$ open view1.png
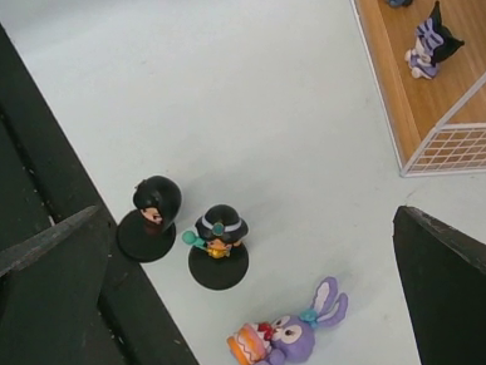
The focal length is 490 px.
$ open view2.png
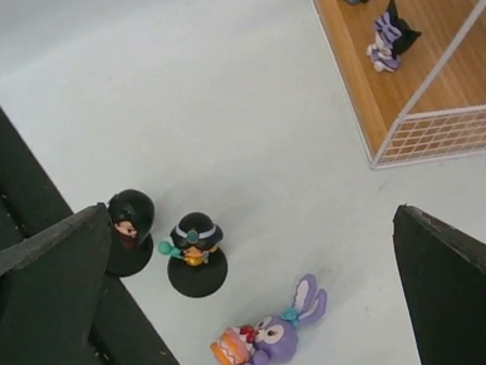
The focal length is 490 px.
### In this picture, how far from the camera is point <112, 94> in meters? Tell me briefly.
Point <112, 94> lies at roughly 0.462 m from the camera.

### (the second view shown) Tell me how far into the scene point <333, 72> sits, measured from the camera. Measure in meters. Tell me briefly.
Looking through the camera, point <333, 72> is about 0.485 m away.

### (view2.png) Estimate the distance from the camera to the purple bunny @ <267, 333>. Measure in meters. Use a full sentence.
The z-distance from the camera to the purple bunny @ <267, 333> is 0.343 m.

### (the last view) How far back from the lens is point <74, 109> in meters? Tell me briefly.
The depth of point <74, 109> is 0.453 m.

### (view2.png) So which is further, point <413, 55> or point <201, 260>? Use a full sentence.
Seen from the camera, of point <413, 55> and point <201, 260> the further one is point <413, 55>.

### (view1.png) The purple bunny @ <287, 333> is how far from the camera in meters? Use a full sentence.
Along the camera's viewing axis, the purple bunny @ <287, 333> is 0.341 m out.

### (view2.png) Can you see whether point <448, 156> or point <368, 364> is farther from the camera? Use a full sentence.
Of point <448, 156> and point <368, 364>, the one with the larger depth is point <448, 156>.

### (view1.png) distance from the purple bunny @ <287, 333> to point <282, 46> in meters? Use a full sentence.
The real-world distance between the purple bunny @ <287, 333> and point <282, 46> is approximately 0.280 m.

